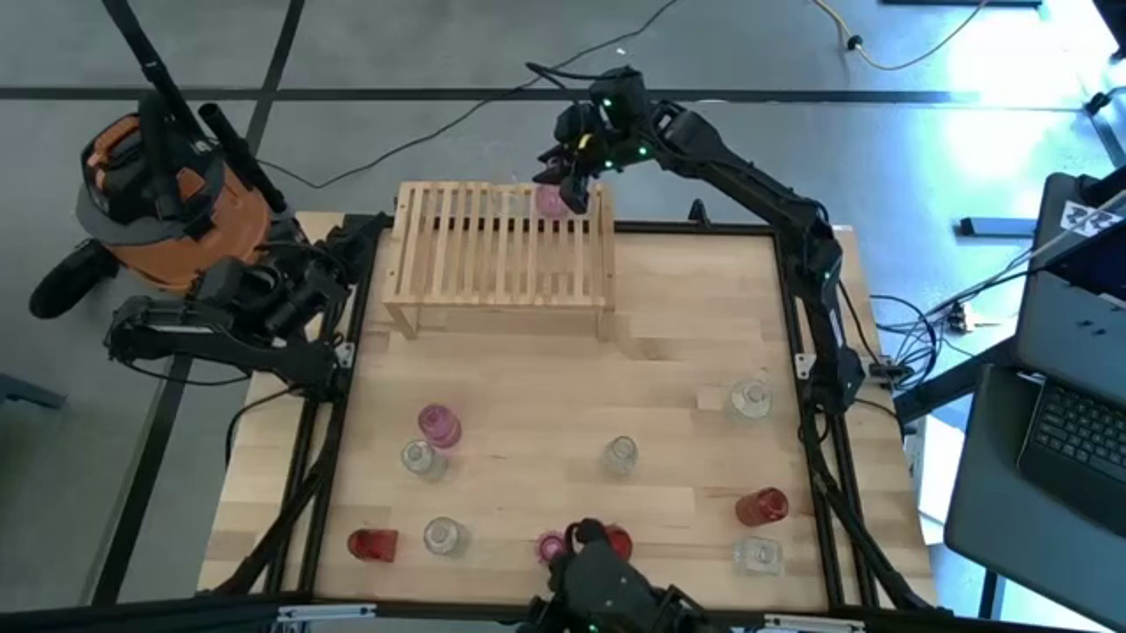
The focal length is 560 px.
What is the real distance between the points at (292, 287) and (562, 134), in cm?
40.6
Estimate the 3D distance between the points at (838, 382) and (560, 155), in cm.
57.5
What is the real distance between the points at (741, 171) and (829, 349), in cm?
33.5
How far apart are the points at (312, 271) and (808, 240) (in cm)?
64.2
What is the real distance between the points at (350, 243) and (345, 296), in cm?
8.4
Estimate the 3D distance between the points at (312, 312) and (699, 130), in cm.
55.1
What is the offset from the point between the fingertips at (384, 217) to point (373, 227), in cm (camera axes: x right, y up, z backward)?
-1.1, -1.4, 0.8
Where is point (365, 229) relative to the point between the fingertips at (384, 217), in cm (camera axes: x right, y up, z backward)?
-2.0, -1.7, 1.1
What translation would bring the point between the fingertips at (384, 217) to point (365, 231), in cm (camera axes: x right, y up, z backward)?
-2.0, -1.9, 1.1
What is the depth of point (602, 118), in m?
0.888
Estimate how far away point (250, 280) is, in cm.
66.4
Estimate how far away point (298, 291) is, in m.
0.693
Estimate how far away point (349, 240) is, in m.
0.686
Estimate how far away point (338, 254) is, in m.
0.675
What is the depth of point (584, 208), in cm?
82.6
